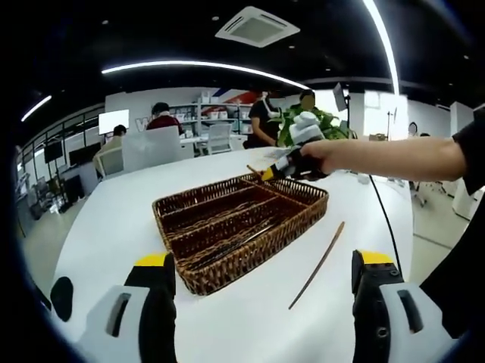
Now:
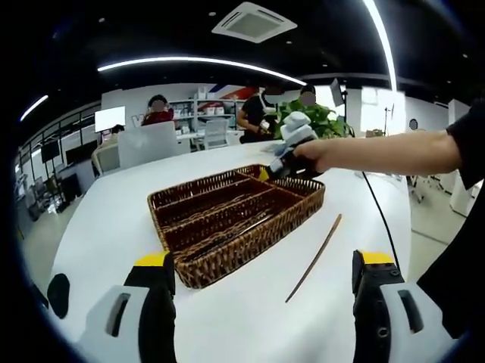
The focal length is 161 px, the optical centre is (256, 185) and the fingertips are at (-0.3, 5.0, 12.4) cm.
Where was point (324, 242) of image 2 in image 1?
[327, 250]
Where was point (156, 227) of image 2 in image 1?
[162, 234]
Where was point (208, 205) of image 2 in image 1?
[213, 212]
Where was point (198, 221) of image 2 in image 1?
[204, 229]
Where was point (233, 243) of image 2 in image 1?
[238, 252]
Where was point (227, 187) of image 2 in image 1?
[232, 194]
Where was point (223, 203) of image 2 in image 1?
[228, 211]
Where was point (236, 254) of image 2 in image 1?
[241, 262]
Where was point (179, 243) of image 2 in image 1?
[184, 250]
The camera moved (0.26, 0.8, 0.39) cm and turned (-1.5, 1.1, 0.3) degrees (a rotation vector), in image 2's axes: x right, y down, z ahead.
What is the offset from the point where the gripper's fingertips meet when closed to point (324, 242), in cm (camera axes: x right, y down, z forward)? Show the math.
Same point in image 1: (327, 250)
Lens distortion: too large to triangulate
Depth ≈ 25.0 cm
Right of the camera ≈ 11.9 cm
Down from the camera ≈ 10.0 cm
From the fingertips = (right, down, depth) - fingertips = (11.9, 10.0, 25.0) - (-0.3, 5.0, 12.4) = (12.2, 5.0, 12.6) cm
Would closing now pinch that exact spot? no
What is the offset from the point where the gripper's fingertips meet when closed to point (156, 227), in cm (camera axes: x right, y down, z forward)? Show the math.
Same point in image 1: (162, 234)
Lens distortion: too large to triangulate
Depth ≈ 20.7 cm
Right of the camera ≈ -15.5 cm
Down from the camera ≈ 6.4 cm
From the fingertips = (right, down, depth) - fingertips = (-15.5, 6.4, 20.7) - (-0.3, 5.0, 12.4) = (-15.2, 1.4, 8.3) cm
Would closing now pinch that exact spot? no
